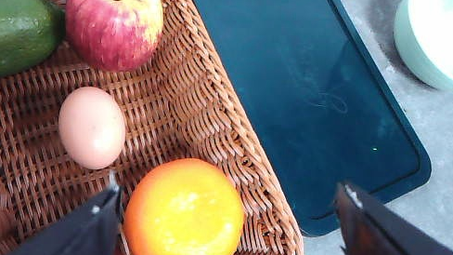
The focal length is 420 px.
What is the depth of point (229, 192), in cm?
27.8
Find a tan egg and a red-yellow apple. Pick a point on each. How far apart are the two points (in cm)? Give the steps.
Tan egg: at (93, 127), depth ≈ 28.5 cm
Red-yellow apple: at (112, 20), depth ≈ 28.9 cm
Gap in the image plane ≈ 7.4 cm
Depth gap = 28.9 - 28.5 = 0.4 cm
Straight-line distance = √(gap in the image plane² + depth gap²) = √(7.4² + 0.4²) = 7.4 cm
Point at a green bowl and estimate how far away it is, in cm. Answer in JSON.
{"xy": [449, 30], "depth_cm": 50.1}
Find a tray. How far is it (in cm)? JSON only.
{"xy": [305, 86], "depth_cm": 41.2}
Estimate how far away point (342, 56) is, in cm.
44.1
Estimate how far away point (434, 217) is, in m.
0.398
